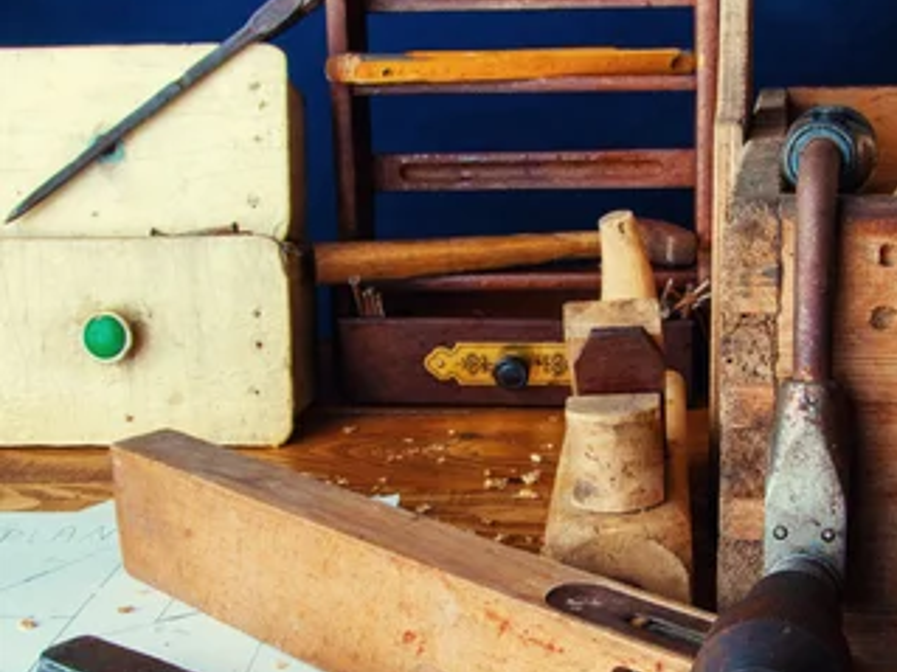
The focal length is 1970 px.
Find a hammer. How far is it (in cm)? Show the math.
Position in the image: (487, 254)
Edge pixels: (316, 262), (693, 240)
Size in pixels = √((693 − 316)² + (262 − 240)²) = 378 px
True size ≈ 21.9 cm
Depth = focal length × true size ÷ size in pixels = 1970 × 21.9 ÷ 378 = 114.1 cm
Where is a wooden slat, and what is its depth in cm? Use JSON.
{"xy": [732, 35], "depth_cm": 84.0}
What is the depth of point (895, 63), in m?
1.560
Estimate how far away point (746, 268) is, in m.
0.702
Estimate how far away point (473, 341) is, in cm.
115.4
